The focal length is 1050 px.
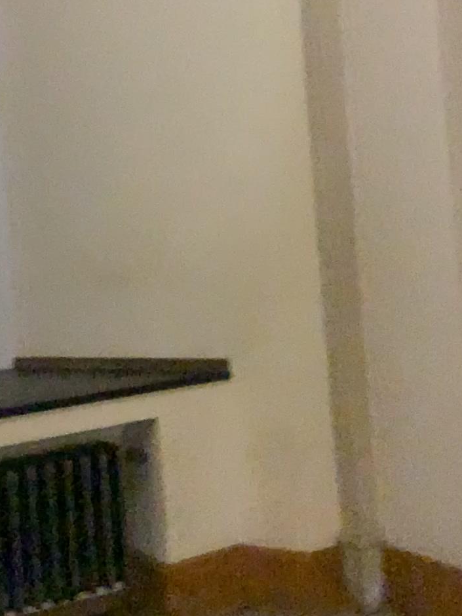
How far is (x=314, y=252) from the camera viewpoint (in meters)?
3.99

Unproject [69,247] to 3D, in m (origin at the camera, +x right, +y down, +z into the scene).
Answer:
(-0.70, -0.26, 4.53)

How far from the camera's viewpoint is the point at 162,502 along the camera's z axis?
4066 millimetres

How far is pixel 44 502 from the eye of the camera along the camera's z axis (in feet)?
12.7

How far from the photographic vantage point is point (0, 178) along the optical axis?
464 centimetres

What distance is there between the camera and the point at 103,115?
14.3 ft

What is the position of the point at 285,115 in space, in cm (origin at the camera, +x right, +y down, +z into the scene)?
(21, -73, 392)

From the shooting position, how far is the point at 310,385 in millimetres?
4034

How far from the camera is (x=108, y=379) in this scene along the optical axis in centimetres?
411

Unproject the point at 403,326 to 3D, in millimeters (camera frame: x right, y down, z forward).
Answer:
(625, 63, 3872)

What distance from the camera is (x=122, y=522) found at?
407cm

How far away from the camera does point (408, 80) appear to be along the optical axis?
3.68 meters

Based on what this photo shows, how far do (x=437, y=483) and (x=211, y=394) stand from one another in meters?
0.89
